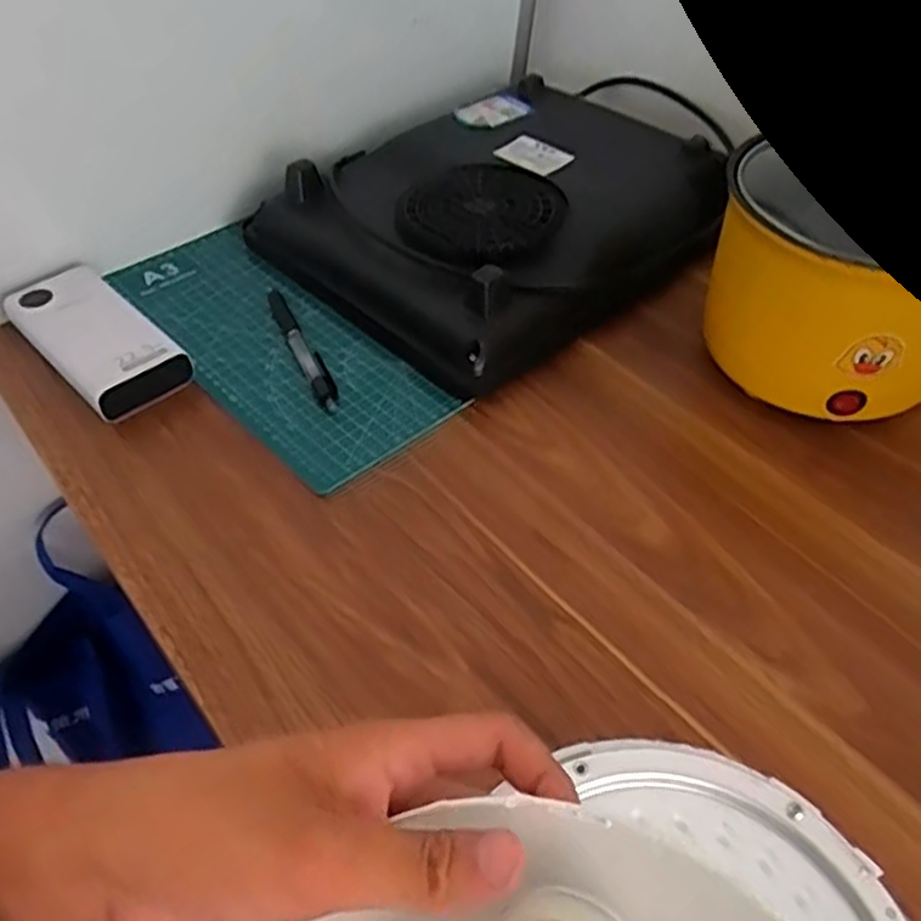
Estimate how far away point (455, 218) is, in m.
0.600
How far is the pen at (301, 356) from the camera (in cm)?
55.5
